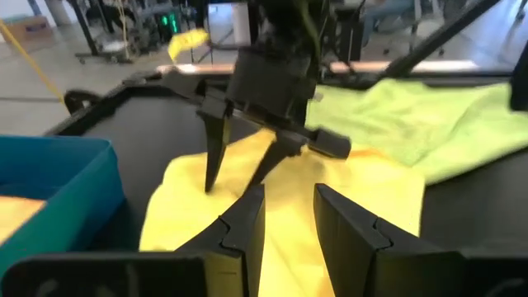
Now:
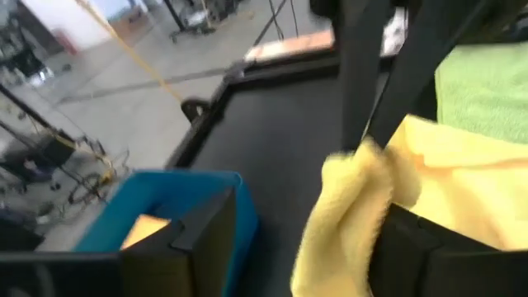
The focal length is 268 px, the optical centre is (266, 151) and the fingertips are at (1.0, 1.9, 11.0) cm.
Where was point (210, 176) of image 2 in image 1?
[77, 143]
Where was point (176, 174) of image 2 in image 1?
[37, 139]
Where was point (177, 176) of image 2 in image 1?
[38, 140]
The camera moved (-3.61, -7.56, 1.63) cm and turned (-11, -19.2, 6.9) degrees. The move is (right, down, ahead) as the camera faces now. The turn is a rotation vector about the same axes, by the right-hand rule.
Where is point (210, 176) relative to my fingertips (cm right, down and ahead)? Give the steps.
Match in image 1: (77, 143)
Lens distortion: small
With the camera's turn undone = (77, 143) rotated by (11, 19.2, -6.9) degrees = (185, 110)
Shift in y = 110 - 176 = -66 px
Pixels from centre = 110 - 151 = -41 px
Depth = (focal length × move down - pixels from centre × move ahead) / shift = (268 × (-7.56) - (-41) × 1.63) / (-66) = (-2026.08 - (-66.83)) / (-66) = -1959.25 / (-66) = 29.7 cm
Right of the camera = (x - centre x) × depth / focal length = (210 - 266) × 29.7 / 268 = -6.2 cm
Down from the camera = (y - centre y) × depth / focal length = (176 - 151) × 29.7 / 268 = 2.8 cm
Offset = (right, down, depth) - fingertips = (-6.2, 2.8, 29.7) - (1.0, 1.9, 11.0) = (-7.2, 0.9, 18.7) cm
Between the fingers? no
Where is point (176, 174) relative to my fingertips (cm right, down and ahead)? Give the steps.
Match in image 1: (37, 139)
Lens distortion: small
With the camera's turn undone = (37, 139) rotated by (11, 19.2, -6.9) degrees = (157, 112)
Shift in y = 112 - 174 = -62 px
Pixels from centre = 112 - 151 = -39 px
Depth = (focal length × move down - pixels from centre × move ahead) / shift = (268 × (-7.56) - (-39) × 1.63) / (-62) = (-2026.08 - (-63.57)) / (-62) = -1962.51 / (-62) = 31.7 cm
Right of the camera = (x - centre x) × depth / focal length = (176 - 266) × 31.7 / 268 = -10.6 cm
Down from the camera = (y - centre y) × depth / focal length = (174 - 151) × 31.7 / 268 = 2.7 cm
Offset = (right, down, depth) - fingertips = (-10.6, 2.7, 31.7) - (1.0, 1.9, 11.0) = (-11.6, 0.8, 20.7) cm
Between the fingers? no
